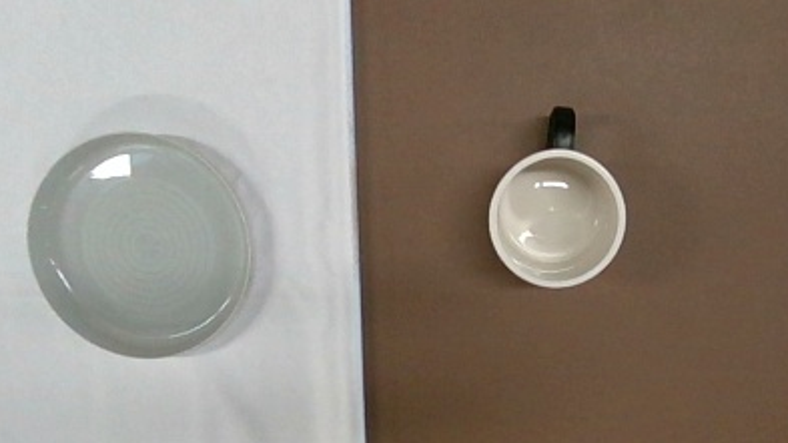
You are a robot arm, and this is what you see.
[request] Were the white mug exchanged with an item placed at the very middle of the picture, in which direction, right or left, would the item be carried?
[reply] right
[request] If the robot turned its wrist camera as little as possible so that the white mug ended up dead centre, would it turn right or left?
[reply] right
